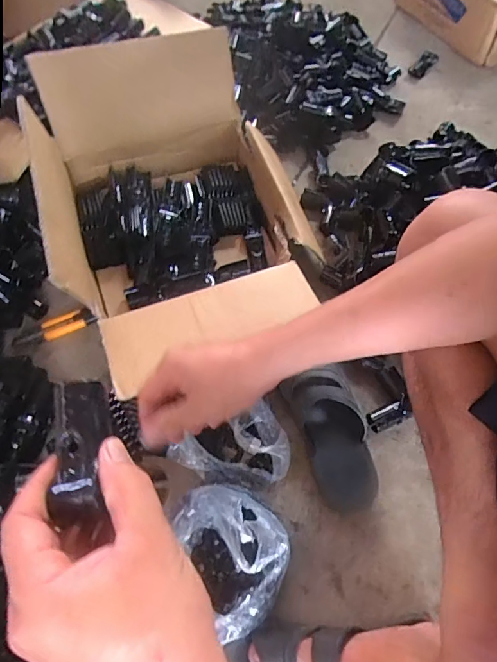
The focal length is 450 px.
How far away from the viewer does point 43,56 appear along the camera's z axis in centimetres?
68.4

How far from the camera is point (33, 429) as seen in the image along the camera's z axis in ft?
2.236

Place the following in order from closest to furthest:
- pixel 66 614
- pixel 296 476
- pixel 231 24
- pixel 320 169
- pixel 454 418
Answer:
pixel 66 614, pixel 454 418, pixel 296 476, pixel 320 169, pixel 231 24

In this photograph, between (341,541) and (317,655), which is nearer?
(317,655)

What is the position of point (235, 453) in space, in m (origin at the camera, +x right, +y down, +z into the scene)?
(-0.020, 0.187, 0.688)

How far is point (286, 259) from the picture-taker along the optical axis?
2.312 ft

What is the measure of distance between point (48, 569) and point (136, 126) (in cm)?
74.8

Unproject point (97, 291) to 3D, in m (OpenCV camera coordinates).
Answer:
(-0.259, -0.068, 0.773)

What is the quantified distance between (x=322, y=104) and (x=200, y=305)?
22.92 inches

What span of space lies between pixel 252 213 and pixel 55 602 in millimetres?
704

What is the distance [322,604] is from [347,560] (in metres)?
0.065

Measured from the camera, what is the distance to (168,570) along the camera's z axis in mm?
224

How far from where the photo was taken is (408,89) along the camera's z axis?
1042mm

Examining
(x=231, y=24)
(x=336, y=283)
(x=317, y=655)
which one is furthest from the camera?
(x=231, y=24)

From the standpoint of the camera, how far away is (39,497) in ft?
0.826

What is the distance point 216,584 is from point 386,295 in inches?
17.21

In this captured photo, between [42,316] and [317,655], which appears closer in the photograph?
[317,655]

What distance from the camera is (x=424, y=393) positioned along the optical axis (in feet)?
1.479

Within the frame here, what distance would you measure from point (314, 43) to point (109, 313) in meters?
0.818

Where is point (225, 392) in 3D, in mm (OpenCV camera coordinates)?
(-19, 51, 373)

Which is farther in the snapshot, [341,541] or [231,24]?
[231,24]

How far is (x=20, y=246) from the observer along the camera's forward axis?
2.639 feet

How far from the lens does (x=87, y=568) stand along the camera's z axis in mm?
222
